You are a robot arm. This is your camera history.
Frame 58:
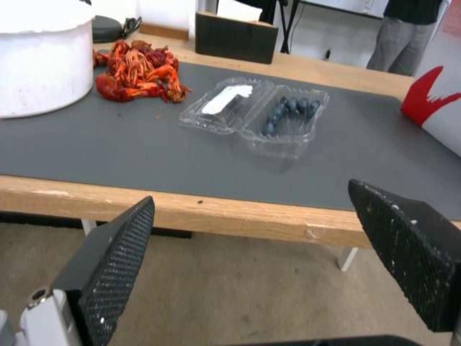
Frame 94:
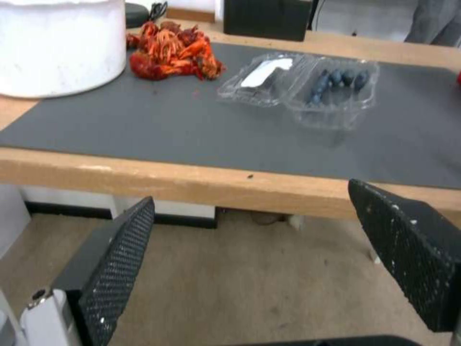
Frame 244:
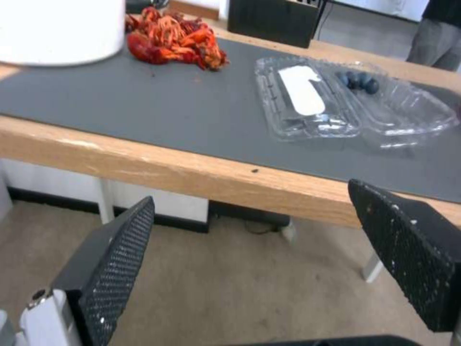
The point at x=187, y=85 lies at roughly 0.309m from the camera.
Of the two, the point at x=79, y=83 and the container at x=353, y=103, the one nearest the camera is the point at x=79, y=83.
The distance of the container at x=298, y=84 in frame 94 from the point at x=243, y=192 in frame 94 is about 0.229m.
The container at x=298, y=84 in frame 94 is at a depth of 0.387m.
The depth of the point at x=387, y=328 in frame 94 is 0.937m.
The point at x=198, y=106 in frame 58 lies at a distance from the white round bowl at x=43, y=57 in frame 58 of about 0.218m.
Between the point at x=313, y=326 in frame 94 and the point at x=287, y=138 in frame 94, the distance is 0.836m.
